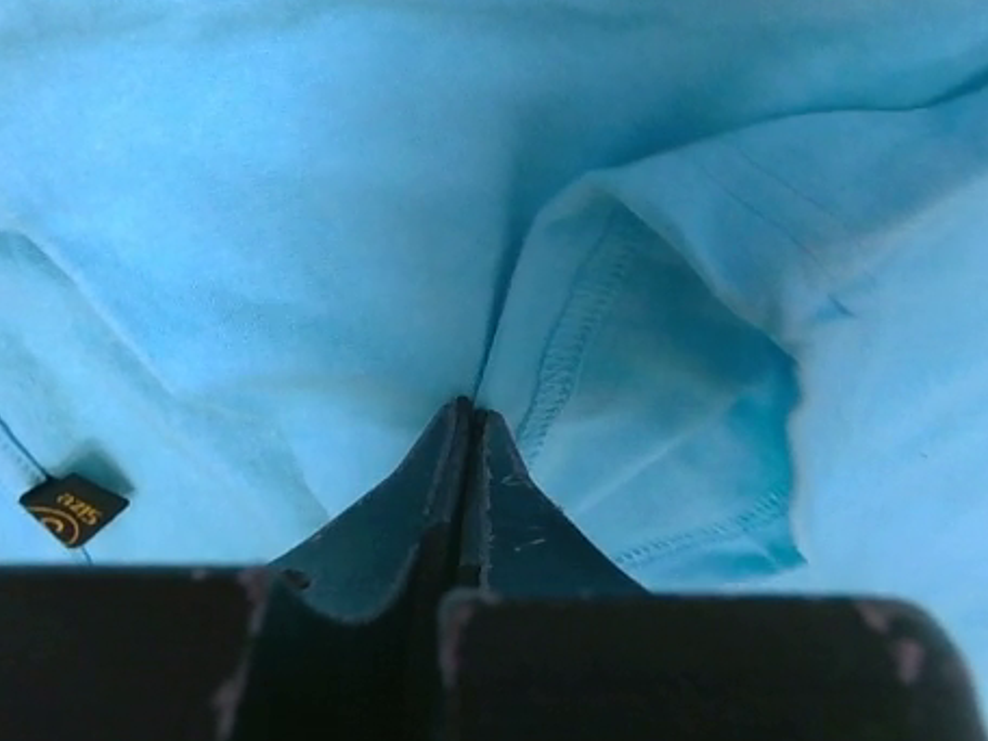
which of the small dark label and the turquoise cloth does the camera see from farther away Answer: the small dark label
Could you tell me whether the small dark label would fit into a gap 0.035 m wide? Return a boolean. Answer: true
